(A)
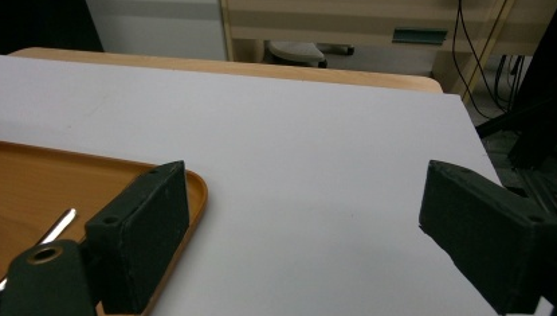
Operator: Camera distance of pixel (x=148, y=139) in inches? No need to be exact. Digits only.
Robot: 12
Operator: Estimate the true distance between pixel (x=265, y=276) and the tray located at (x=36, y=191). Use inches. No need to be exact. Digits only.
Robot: 8
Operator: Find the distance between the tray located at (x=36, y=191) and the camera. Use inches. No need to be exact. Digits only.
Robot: 10
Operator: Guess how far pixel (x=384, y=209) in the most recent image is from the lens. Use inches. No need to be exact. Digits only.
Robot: 9
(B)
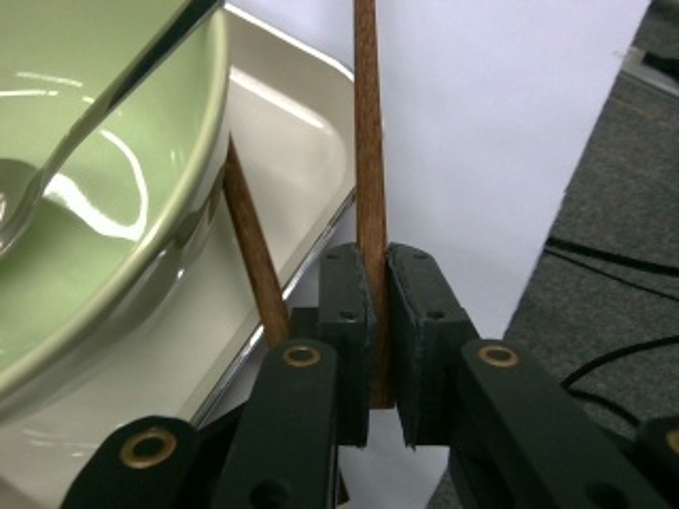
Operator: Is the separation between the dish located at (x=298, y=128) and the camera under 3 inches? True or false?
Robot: false
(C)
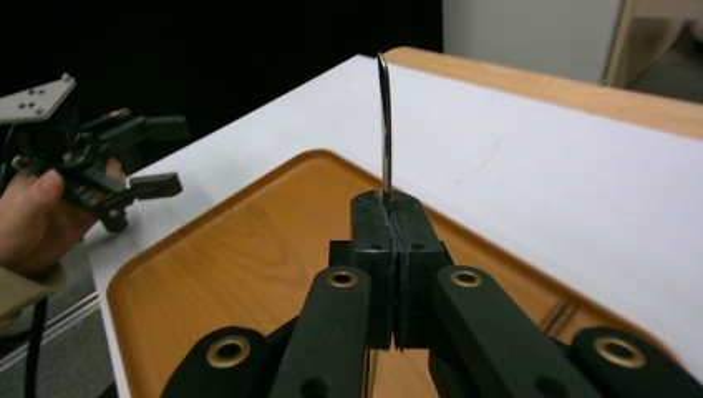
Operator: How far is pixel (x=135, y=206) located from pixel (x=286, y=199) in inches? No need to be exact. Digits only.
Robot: 8
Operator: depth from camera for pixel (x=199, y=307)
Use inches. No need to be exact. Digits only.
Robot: 12
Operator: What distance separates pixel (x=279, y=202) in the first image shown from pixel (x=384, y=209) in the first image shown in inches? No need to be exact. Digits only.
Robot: 3
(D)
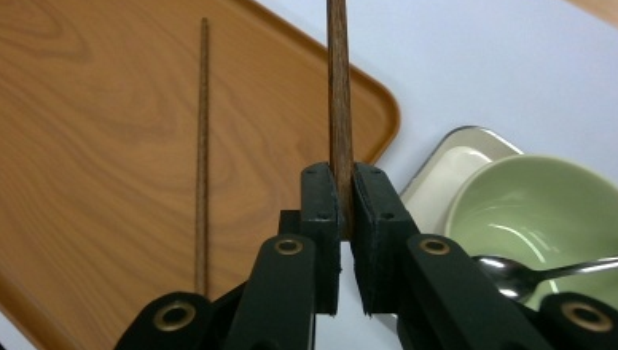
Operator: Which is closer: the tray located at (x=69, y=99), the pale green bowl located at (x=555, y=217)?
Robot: pale green bowl
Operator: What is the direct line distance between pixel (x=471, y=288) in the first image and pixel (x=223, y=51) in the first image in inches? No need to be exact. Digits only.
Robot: 58
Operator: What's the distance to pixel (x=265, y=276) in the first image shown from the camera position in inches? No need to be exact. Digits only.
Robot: 7
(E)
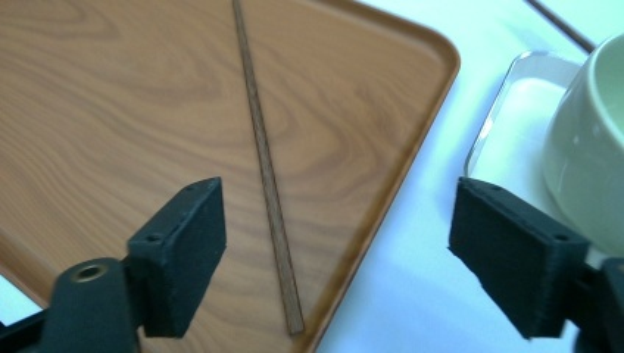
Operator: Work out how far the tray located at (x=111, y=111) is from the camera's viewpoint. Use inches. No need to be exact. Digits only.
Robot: 8
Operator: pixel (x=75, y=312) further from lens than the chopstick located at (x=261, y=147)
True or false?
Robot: false
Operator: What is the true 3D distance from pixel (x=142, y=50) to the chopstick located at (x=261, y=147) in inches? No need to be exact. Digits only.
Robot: 5
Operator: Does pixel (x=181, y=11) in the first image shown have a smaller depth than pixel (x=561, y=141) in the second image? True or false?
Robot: false
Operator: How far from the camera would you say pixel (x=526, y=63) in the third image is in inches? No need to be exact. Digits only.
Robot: 57
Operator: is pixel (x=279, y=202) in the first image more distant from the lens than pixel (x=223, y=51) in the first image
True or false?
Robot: false
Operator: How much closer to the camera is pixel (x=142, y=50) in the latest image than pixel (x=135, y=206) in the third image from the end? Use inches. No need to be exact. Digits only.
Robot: 9
